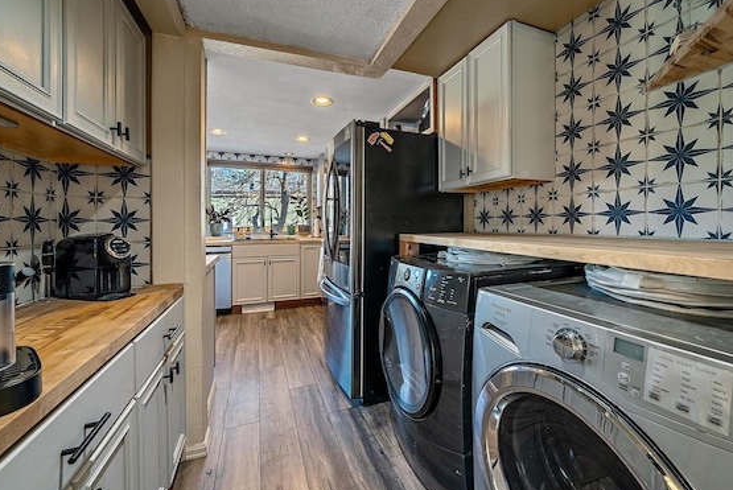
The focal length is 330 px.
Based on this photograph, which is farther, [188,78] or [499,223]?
[499,223]

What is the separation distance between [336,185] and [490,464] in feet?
5.66

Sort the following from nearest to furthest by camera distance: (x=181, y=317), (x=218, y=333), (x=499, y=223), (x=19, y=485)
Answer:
1. (x=19, y=485)
2. (x=181, y=317)
3. (x=499, y=223)
4. (x=218, y=333)

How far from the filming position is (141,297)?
1338 millimetres

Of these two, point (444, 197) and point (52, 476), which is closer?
point (52, 476)

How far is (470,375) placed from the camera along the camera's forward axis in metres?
1.11

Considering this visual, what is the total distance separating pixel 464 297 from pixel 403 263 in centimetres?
49

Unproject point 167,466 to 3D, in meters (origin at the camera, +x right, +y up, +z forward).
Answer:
(-0.75, -0.84, 1.32)

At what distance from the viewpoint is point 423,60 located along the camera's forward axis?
200 cm

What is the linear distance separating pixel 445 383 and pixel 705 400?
2.56 feet

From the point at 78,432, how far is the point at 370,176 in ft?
5.24

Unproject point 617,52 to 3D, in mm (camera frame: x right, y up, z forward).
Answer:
(1112, 853, 1393)

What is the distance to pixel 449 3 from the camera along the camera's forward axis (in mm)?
1501

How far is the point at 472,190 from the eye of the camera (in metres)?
2.14

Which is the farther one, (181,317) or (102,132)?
(181,317)

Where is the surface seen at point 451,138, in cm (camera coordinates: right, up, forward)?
(54, 67, 204)

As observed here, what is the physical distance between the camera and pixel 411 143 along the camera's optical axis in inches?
82.6

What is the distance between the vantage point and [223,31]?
1.69 metres

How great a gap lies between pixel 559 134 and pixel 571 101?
0.16 m

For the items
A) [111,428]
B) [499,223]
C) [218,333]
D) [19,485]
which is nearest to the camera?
[19,485]

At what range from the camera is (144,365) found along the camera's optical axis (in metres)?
1.08

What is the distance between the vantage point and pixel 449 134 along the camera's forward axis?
2059 millimetres

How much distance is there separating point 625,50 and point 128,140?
83.8 inches
